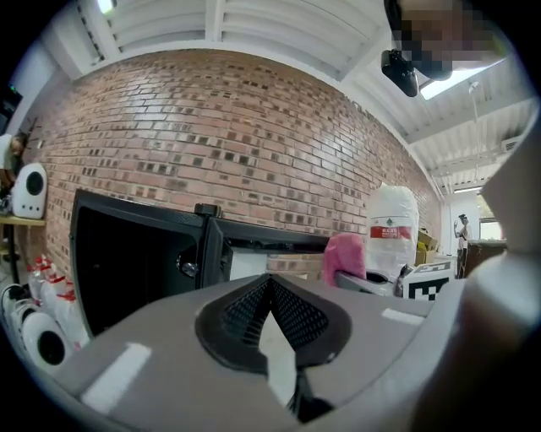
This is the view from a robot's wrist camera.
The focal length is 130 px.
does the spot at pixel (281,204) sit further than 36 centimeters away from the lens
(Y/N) Y.
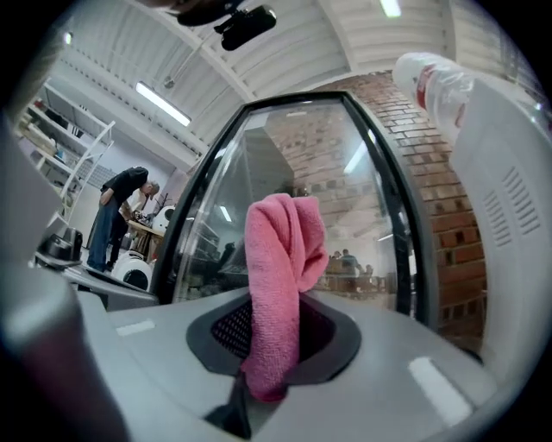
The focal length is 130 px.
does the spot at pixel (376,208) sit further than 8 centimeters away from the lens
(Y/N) Y.
